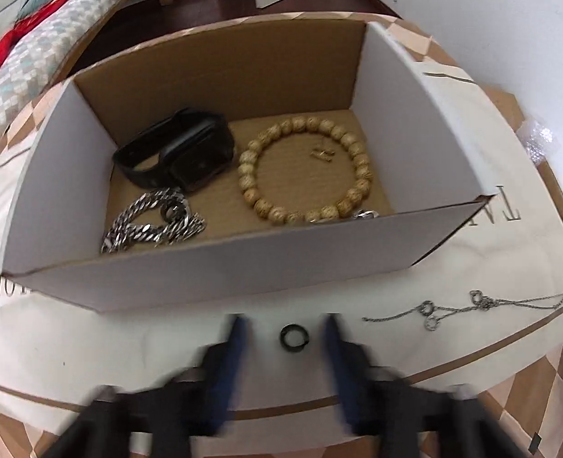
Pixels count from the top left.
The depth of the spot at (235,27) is 11.9 centimetres.
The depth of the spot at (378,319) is 12.6 centimetres.
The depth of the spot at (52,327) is 12.4 centimetres.
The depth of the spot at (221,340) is 12.4 centimetres.
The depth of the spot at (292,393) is 11.3 centimetres.
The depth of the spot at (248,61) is 13.9 centimetres.
